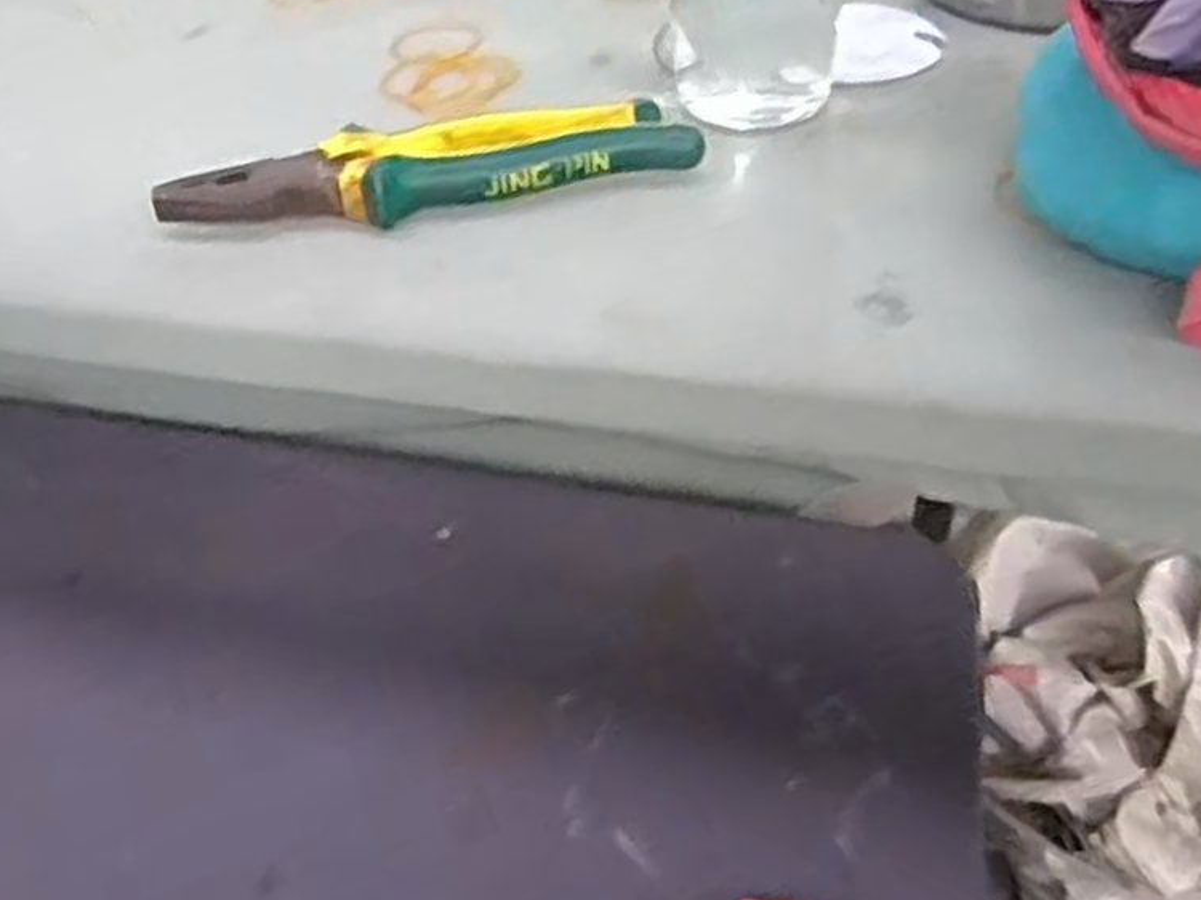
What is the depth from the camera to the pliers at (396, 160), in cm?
46.2
